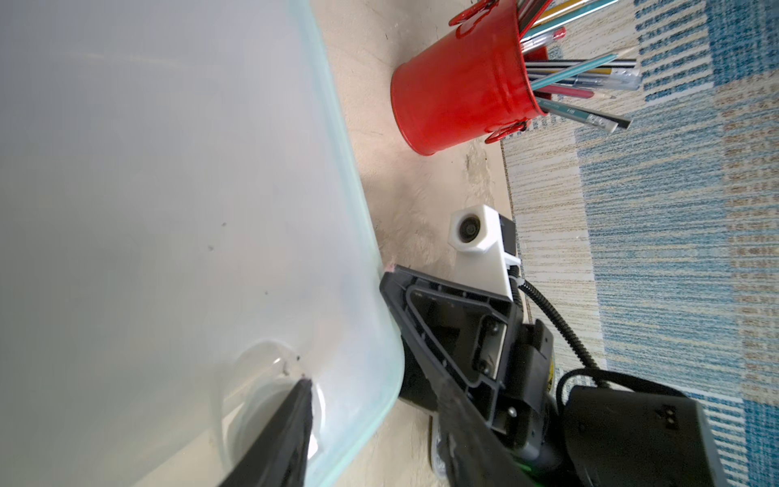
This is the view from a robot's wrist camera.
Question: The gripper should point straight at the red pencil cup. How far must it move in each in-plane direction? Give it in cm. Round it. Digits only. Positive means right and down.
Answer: 7, -8

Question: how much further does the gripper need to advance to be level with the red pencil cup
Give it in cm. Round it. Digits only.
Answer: 19

